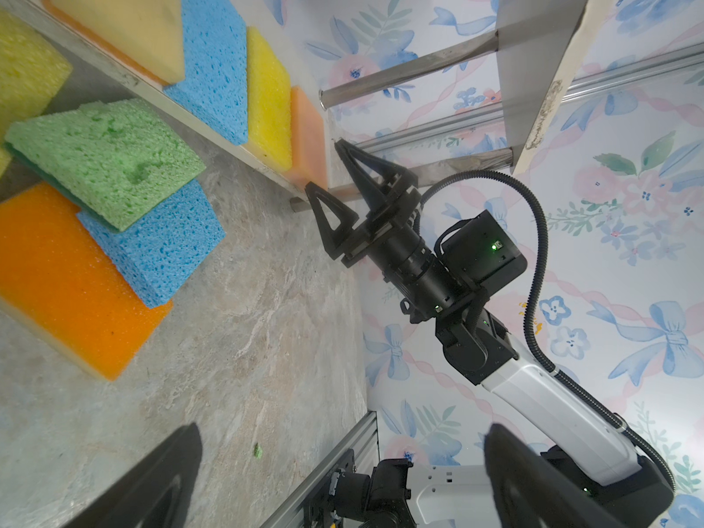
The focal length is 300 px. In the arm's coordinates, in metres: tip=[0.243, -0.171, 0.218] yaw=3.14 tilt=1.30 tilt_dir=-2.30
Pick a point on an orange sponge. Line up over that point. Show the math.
Orange sponge: at (27, 255)
Spot straight below the gripper: (2, 419)
Gap right in the image ~ -0.020 m (measured in the arm's xy plane; from this camera angle, the point appears right of the landing spot)
Gap up in the image ~ 0.084 m
Image right, in the arm's axes = (cos(yaw), sin(yaw)) = (cos(3.14), sin(3.14)) = (-1.000, 0.002)
Image up, in the arm's axes = (-sin(yaw), cos(yaw)) = (-0.002, -1.000)
Move = gap right * image right + gap up * image up = -0.020 * (-1.000, 0.002) + 0.084 * (-0.002, -1.000) = (0.020, -0.084) m
Target = tip + move = (0.243, -0.171) + (0.020, -0.084) = (0.263, -0.255) m
Distance to move = sqrt(0.020**2 + (-0.084)**2) = 0.086 m
Lined up to begin with (within 0.02 m)? 0.086 >= 0.02, so no
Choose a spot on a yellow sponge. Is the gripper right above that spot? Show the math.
Yellow sponge: at (270, 145)
Spot straight below the gripper: (2, 419)
Gap right in the image ~ 0.103 m
Gap up in the image ~ 0.232 m
Image right, in the arm's axes = (cos(yaw), sin(yaw)) = (cos(3.14), sin(3.14)) = (-1.000, 0.002)
Image up, in the arm's axes = (-sin(yaw), cos(yaw)) = (-0.002, -1.000)
Move = gap right * image right + gap up * image up = 0.103 * (-1.000, 0.002) + 0.232 * (-0.002, -1.000) = (-0.103, -0.232) m
Target = tip + move = (0.243, -0.171) + (-0.103, -0.232) = (0.140, -0.403) m
Distance to move = sqrt((-0.103)**2 + (-0.232)**2) = 0.254 m
Lined up (within 0.02 m)? 0.254 >= 0.02, so no
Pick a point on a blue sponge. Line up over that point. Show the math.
Blue sponge: at (162, 248)
Spot straight below the gripper: (2, 419)
Gap right in the image ~ 0.049 m
Gap up in the image ~ 0.113 m
Image right, in the arm's axes = (cos(yaw), sin(yaw)) = (cos(3.14), sin(3.14)) = (-1.000, 0.002)
Image up, in the arm's axes = (-sin(yaw), cos(yaw)) = (-0.002, -1.000)
Move = gap right * image right + gap up * image up = 0.049 * (-1.000, 0.002) + 0.113 * (-0.002, -1.000) = (-0.049, -0.113) m
Target = tip + move = (0.243, -0.171) + (-0.049, -0.113) = (0.194, -0.284) m
Distance to move = sqrt((-0.049)**2 + (-0.113)**2) = 0.123 m
Lined up to begin with (within 0.02 m)? 0.123 >= 0.02, so no
